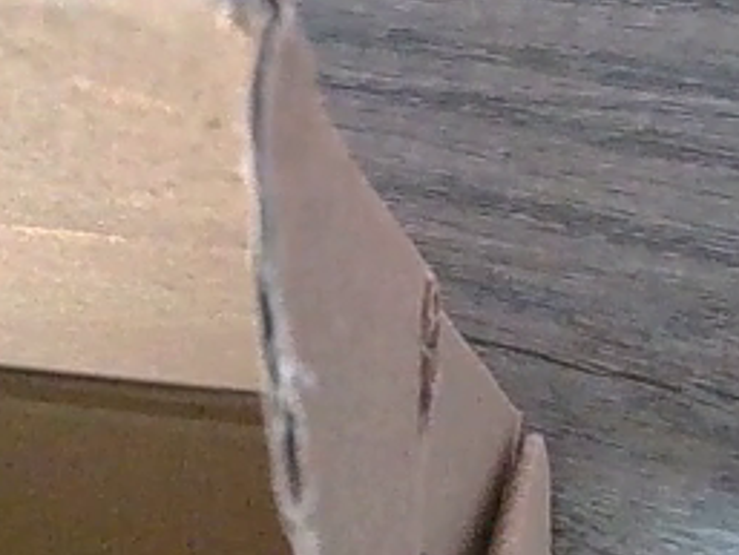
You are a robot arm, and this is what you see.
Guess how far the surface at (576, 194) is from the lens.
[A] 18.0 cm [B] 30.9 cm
A
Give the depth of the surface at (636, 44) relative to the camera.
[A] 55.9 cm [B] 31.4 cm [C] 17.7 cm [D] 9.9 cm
C
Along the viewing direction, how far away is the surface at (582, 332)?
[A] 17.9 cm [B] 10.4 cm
A
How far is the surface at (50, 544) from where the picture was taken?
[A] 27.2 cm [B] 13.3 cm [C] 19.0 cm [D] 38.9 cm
C
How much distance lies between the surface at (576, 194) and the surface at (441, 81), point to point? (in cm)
3.1 cm
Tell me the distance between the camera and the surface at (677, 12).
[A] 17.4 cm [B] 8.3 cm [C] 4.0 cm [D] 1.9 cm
A
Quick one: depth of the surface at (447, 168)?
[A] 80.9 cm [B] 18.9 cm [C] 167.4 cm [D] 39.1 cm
B
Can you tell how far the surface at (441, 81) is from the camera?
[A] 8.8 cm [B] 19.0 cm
B
